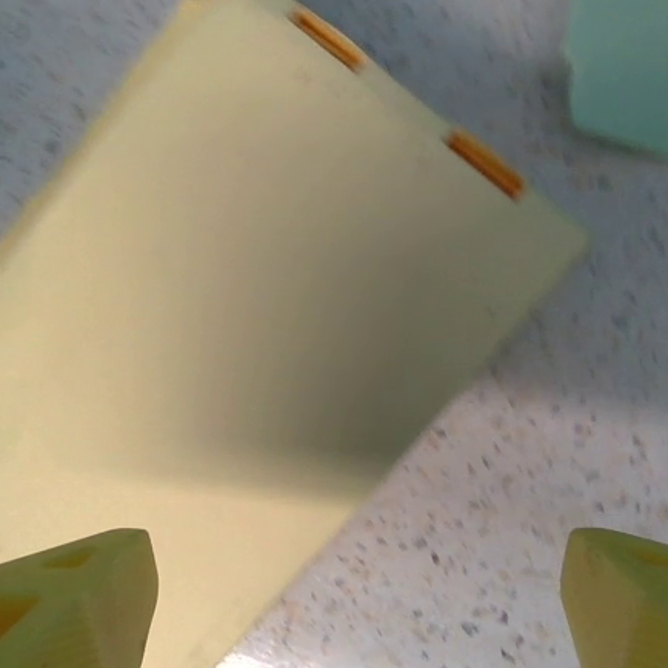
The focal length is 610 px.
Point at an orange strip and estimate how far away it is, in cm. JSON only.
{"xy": [460, 143], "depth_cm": 13.0}
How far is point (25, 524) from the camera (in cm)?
14.0
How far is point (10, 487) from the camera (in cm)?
14.1
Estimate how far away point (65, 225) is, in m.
0.14
